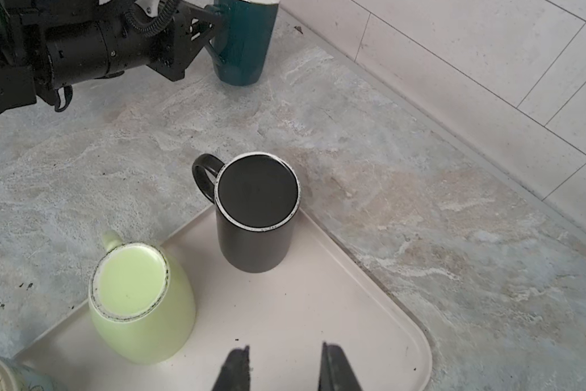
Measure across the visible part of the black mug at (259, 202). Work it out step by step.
Actual span: about 8.0 cm
Endpoints: (217, 219), (300, 187)
Span in pixels = sqrt((300 - 217)^2 + (219 - 187)^2) = 89 px
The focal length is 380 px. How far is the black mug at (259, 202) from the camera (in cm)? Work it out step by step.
Distance = focal length * actual span / span in pixels = 380 * 8.0 / 89 = 34.2 cm
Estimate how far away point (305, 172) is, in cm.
48.7
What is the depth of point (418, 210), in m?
0.472
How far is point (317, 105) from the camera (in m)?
0.554
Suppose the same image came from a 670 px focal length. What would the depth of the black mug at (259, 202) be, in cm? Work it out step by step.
Distance = focal length * actual span / span in pixels = 670 * 8.0 / 89 = 60.2 cm
